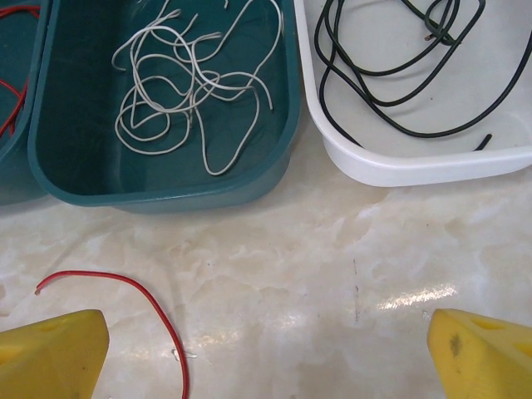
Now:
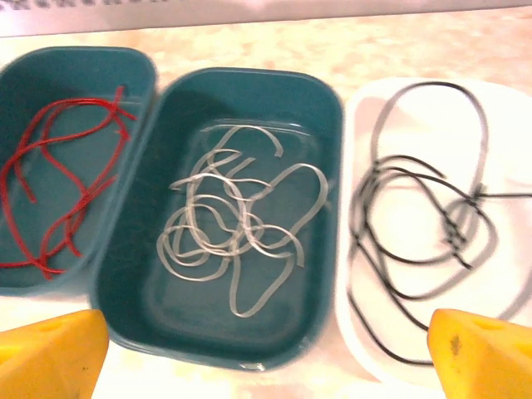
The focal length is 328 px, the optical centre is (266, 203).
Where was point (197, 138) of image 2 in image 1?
[132, 12]
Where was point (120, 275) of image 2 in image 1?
[73, 153]
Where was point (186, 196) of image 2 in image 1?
[135, 74]
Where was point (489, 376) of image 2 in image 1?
on the gripper
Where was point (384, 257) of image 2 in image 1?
[360, 75]
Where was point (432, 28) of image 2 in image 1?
out of view
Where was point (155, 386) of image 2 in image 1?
[144, 263]
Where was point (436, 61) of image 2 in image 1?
out of view
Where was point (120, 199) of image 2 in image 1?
[47, 68]
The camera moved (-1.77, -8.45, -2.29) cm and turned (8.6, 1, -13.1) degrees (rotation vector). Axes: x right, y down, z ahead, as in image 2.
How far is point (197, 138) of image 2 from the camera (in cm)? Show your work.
Same point in image 1: (132, 12)
Lens distortion: small
Corrected for the turn = (132, 12) rotated by (-8.6, -1, 13.1) degrees = (174, 48)
Parallax in y = 48 − 138 = -90 px
Pixels from centre = 48 − 203 = -155 px
Depth = (focal length × move down − pixels from centre × move ahead) ÷ parallax = (328 × (-8.45) − (-155) × (-2.29)) ÷ (-90) = (-2771.6 − 354.95) ÷ (-90) = -3126.55 ÷ (-90) = 34.7 cm
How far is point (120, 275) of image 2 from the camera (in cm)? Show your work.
Same point in image 1: (73, 153)
Lens distortion: small
Corrected for the turn = (73, 153) rotated by (-8.6, -1, 13.1) degrees = (80, 159)
Parallax in y = 159 − 275 = -116 px
Pixels from centre = 159 − 203 = -44 px
Depth = (focal length × move down − pixels from centre × move ahead) ÷ parallax = (328 × (-8.45) − (-44) × (-2.29)) ÷ (-116) = (-2771.6 − 100.76) ÷ (-116) = -2872.36 ÷ (-116) = 24.8 cm
